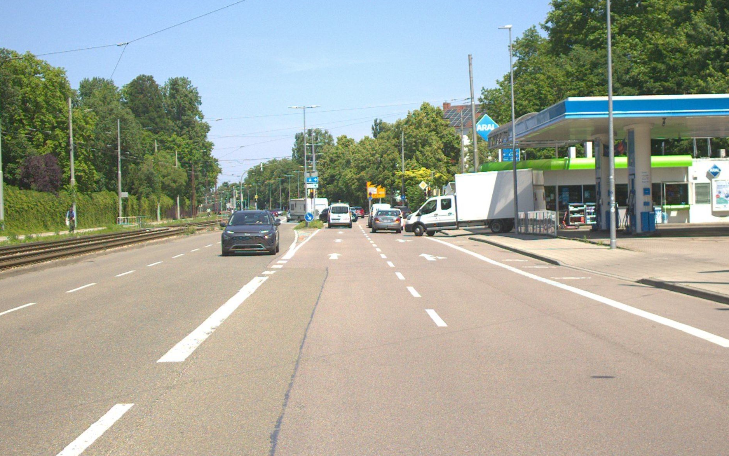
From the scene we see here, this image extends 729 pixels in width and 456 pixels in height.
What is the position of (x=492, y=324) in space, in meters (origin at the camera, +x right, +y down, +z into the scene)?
(1.66, 1.24, 17.22)

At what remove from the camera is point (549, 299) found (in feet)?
72.5

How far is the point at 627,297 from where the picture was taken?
75.8 ft

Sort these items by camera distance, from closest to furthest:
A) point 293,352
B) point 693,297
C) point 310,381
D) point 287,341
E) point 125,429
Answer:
point 125,429 → point 310,381 → point 293,352 → point 287,341 → point 693,297

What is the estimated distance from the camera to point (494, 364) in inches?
502

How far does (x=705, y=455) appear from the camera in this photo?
8126mm

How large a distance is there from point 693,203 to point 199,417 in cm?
7216

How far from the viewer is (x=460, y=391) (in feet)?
36.1

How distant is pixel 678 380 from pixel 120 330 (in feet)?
24.8

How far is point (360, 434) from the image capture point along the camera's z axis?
874 cm

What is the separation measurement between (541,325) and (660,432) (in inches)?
325

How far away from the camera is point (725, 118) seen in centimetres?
5335

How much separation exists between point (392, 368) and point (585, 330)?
4733 mm

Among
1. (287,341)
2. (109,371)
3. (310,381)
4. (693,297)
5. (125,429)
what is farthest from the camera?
(693,297)

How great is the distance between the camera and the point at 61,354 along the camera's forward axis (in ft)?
45.5

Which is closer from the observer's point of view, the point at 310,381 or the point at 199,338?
the point at 310,381

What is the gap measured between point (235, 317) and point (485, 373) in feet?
22.2

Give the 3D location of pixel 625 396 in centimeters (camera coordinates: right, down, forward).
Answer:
(211, 136, 1081)

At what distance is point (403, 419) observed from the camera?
9507mm

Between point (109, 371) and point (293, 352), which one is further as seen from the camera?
point (293, 352)

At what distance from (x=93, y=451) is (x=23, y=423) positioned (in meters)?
1.41

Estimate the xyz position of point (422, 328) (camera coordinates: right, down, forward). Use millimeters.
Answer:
(718, 1240, 16593)

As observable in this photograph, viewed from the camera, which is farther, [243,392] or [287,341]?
[287,341]
